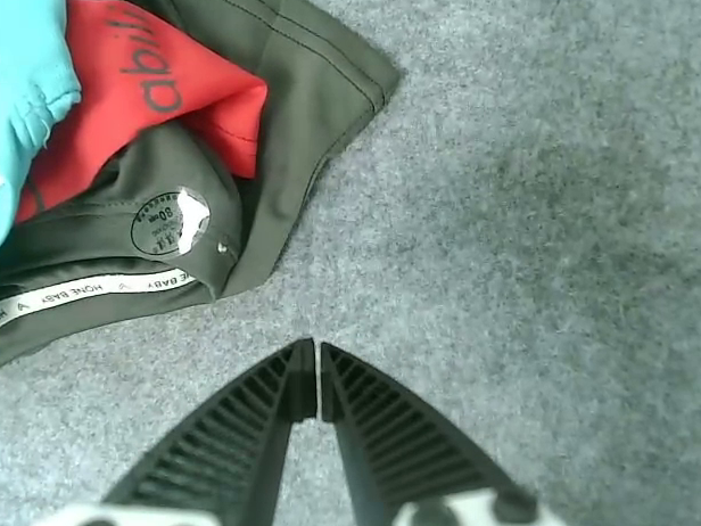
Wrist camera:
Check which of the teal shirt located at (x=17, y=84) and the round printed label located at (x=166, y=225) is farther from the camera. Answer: That would be the round printed label.
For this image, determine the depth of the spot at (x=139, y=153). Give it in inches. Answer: It's about 7.1 inches away.
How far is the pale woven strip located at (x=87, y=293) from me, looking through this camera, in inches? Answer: 8.0 inches or so.
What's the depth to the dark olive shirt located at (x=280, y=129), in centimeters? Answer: I'd estimate 22.0 centimeters.
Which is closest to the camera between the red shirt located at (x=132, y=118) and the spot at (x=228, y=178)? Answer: It looks like the red shirt located at (x=132, y=118) is nearer.
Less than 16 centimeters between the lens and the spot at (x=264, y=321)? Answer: No.
